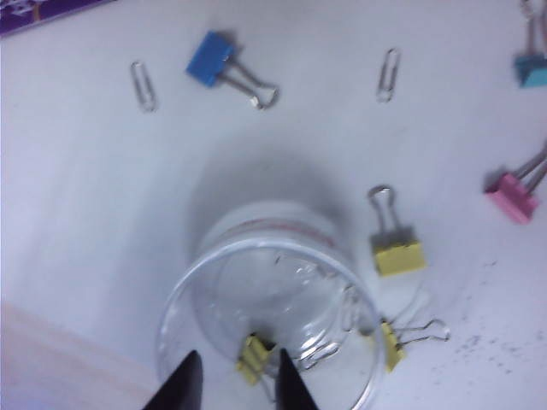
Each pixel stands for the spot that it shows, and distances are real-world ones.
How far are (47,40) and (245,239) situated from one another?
0.155 meters

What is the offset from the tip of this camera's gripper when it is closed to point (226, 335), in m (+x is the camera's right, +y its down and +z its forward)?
(-0.023, 0.042, 0.140)

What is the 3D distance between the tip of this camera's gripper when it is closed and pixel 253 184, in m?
0.135

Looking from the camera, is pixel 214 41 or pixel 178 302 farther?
pixel 178 302

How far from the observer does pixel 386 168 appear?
21.9 centimetres

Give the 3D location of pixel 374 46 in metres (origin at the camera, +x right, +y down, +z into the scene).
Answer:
(0.052, -0.085, 0.210)

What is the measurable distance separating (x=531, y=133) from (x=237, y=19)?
0.172 meters

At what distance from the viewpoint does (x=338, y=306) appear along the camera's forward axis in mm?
231

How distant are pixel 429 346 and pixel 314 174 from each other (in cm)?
12.4

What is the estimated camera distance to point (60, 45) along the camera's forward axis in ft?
0.702

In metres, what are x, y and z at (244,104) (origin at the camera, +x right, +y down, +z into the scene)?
(-0.019, -0.055, 0.216)

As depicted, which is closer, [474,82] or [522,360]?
[474,82]

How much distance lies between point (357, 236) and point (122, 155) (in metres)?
0.142

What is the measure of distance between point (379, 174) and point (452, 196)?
0.043m

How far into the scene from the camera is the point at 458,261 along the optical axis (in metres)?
0.225

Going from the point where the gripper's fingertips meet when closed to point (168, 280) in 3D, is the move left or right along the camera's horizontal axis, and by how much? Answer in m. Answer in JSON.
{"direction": "left", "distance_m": 0.056}

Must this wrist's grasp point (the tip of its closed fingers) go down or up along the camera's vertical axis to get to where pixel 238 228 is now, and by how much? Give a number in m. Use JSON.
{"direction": "up", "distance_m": 0.023}

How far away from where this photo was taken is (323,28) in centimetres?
21.0

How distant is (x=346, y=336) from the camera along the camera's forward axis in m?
0.234

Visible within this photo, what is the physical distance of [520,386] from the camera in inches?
9.23

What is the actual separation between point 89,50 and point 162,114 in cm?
5.2

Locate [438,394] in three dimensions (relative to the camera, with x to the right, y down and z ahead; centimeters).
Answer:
(9.7, 11.6, 23.7)

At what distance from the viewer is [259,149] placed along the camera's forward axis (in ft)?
0.720

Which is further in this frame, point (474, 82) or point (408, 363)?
point (408, 363)

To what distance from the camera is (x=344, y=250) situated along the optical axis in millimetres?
226
